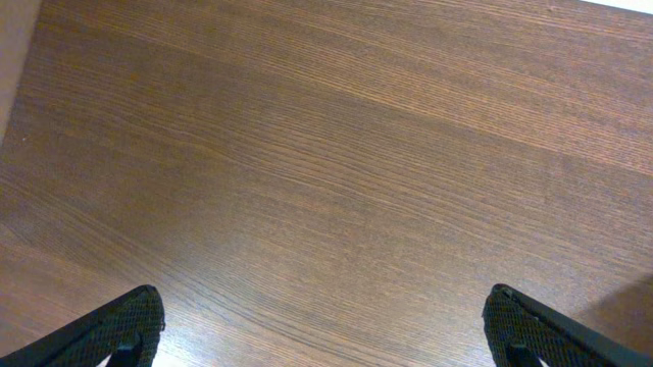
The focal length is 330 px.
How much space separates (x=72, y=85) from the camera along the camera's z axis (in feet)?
1.334

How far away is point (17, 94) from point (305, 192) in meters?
0.393

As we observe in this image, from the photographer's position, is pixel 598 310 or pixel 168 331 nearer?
pixel 598 310

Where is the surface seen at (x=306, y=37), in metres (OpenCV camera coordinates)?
(-0.024, -0.165, 0.369)

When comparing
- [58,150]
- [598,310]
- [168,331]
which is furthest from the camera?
[58,150]

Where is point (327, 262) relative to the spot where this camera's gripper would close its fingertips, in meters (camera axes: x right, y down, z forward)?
(0.000, 0.050, 0.260)

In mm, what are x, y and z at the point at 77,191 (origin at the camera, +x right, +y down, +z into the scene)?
(-306, 8, 400)

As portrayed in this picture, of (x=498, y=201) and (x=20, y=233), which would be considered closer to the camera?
(x=498, y=201)

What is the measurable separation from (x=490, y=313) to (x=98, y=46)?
1.634ft

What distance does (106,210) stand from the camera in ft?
1.290

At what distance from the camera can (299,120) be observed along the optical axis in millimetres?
366

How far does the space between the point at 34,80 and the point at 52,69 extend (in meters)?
0.028

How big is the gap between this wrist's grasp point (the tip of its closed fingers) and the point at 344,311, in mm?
275

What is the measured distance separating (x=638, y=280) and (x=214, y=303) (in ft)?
1.413

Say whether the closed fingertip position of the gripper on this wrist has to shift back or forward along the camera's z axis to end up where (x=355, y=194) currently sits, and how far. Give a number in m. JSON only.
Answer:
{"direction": "forward", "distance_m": 0.259}

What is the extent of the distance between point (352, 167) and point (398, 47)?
0.454ft

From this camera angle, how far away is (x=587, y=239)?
323 millimetres

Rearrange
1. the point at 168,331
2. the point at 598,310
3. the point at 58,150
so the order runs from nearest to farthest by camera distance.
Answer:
the point at 598,310, the point at 168,331, the point at 58,150

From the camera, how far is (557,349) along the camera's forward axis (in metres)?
0.067

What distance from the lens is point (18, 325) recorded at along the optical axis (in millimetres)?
403

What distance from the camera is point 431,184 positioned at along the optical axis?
344 millimetres

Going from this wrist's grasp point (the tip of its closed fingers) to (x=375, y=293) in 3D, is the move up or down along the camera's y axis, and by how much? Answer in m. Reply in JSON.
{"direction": "down", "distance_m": 0.080}

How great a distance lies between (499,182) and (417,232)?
97 mm

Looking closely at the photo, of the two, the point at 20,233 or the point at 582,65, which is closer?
the point at 582,65

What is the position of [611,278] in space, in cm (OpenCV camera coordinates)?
(27.5, 9.2, 31.8)

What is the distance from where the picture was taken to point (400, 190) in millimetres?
348

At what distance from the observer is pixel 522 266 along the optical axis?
329 millimetres
